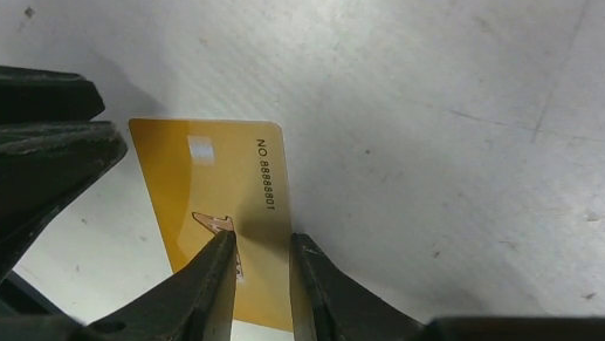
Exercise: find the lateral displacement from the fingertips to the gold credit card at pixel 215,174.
left: 0.6 inches

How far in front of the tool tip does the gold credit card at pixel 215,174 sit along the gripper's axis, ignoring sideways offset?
about 0.6 inches

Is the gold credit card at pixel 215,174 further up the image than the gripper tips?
yes

